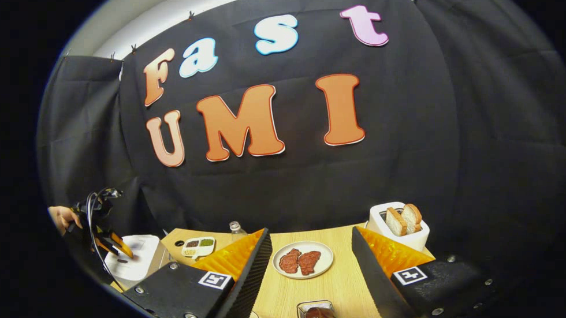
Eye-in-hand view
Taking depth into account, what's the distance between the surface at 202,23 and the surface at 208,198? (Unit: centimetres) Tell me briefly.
A string stretched from the surface at 202,23 to the surface at 208,198 would measure 104.6 centimetres.
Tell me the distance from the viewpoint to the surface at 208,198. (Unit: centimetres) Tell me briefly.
The distance from the camera to the surface at 208,198 is 85.7 centimetres.
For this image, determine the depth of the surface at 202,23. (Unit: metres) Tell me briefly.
The depth of the surface at 202,23 is 0.660 metres.
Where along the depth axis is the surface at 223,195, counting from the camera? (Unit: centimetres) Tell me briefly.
The camera sees the surface at 223,195 at a depth of 83.4 centimetres.
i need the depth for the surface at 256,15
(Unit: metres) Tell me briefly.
The surface at 256,15 lies at roughly 0.607 metres from the camera.
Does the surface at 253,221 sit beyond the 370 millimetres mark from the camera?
Yes
